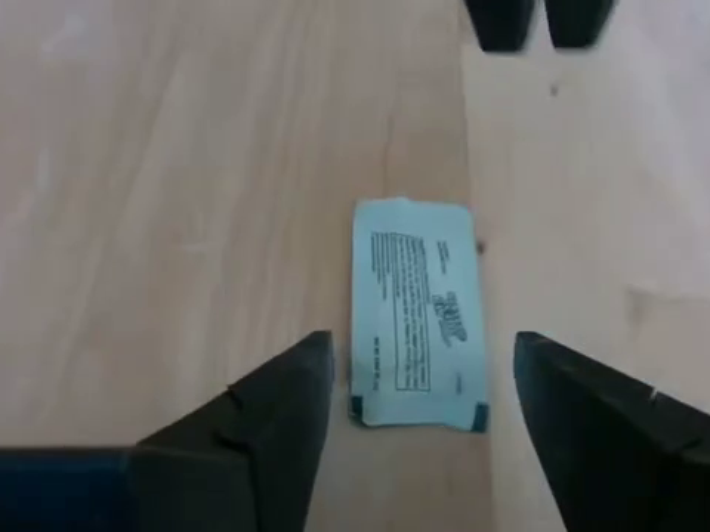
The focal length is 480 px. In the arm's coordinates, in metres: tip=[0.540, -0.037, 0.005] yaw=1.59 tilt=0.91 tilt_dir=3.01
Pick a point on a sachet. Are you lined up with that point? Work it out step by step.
Sachet: at (416, 314)
Where the gripper would land, going straight down: (417, 354)
Offset right in the picture ≈ -0.001 m
Offset up in the picture ≈ 0.010 m
Picture right, in the arm's axes = (cos(yaw), sin(yaw)) = (cos(1.59), sin(1.59)) = (-0.019, 1.000)
Picture up, in the arm's axes = (-sin(yaw), cos(yaw)) = (-1.000, -0.019)
Move = offset right × picture right + offset up × picture up = -0.001 × (-0.019, 1.000) + 0.010 × (-1.000, -0.019) = (-0.010, -0.001) m
Target = tip + move = (0.540, -0.037) + (-0.010, -0.001) = (0.530, -0.038) m
Length of the move = √((-0.010)² + (-0.001)²) = 0.010 m
Lined up (within 0.02 m)? 0.010 < 0.02, so yes
